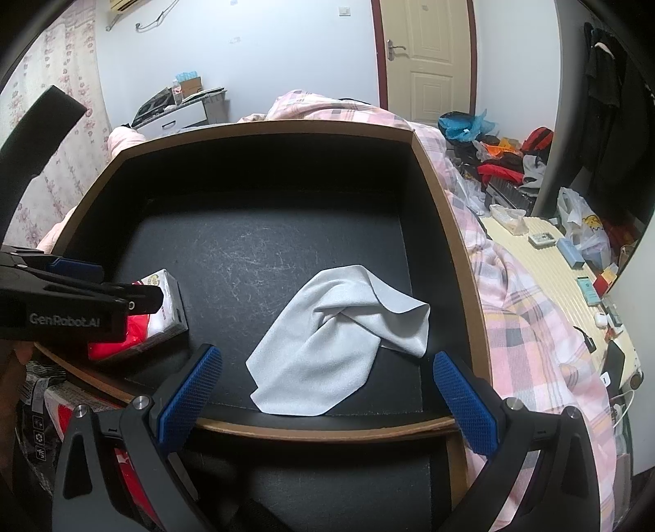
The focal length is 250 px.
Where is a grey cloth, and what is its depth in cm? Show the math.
Position in the image: (340, 340)
Edge pixels: (302, 286), (360, 387)
Apparent size = sqrt((360 - 302)^2 + (387 - 286)^2) = 116 px
Physical size ≈ 8.6 cm
Depth = focal length * physical size / apparent size = 250 * 8.6 / 116 = 18.5 cm
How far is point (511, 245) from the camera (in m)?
0.576
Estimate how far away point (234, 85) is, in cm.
141.9
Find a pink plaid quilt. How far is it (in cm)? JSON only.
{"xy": [524, 311], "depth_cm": 16.4}
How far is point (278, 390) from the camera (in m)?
0.153
